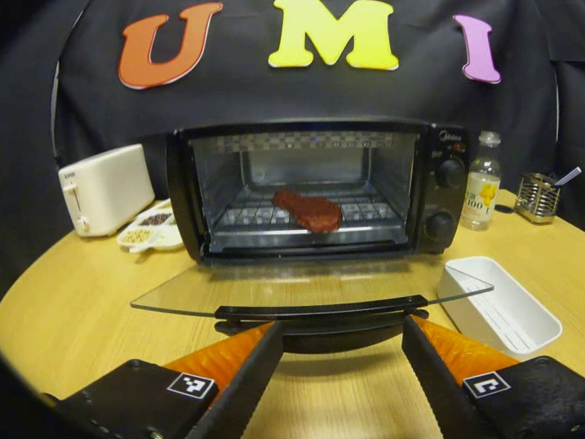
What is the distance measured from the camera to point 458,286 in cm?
21.4

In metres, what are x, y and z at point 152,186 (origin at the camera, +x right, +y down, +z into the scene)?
(-0.383, -0.096, 0.631)

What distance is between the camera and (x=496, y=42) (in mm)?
433

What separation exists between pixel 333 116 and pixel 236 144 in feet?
1.347

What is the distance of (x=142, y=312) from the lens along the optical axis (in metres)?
0.256

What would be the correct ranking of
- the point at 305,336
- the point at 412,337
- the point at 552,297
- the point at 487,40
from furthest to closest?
the point at 487,40 > the point at 552,297 > the point at 305,336 > the point at 412,337

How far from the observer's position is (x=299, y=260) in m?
0.312

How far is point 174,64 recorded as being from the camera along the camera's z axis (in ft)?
1.716

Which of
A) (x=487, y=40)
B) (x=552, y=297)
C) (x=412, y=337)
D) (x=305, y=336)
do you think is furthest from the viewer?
(x=487, y=40)

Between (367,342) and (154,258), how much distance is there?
34.7 centimetres

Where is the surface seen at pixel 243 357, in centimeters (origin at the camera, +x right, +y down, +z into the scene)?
(-2.6, 7.1, 10.3)

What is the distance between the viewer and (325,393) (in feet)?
0.537

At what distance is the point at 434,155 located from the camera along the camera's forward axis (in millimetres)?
233

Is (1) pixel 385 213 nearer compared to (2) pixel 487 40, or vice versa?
(1) pixel 385 213

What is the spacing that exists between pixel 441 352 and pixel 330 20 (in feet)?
2.525

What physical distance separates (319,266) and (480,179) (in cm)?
28.8

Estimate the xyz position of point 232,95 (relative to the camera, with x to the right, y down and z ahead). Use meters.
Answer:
(-0.160, -0.335, 0.562)

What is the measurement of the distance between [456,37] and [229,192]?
785mm

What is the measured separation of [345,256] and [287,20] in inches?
26.20

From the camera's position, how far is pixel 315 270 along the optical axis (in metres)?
0.321

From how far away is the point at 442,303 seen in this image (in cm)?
23.2

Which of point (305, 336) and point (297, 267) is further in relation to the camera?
point (297, 267)

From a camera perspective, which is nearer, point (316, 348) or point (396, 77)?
point (316, 348)
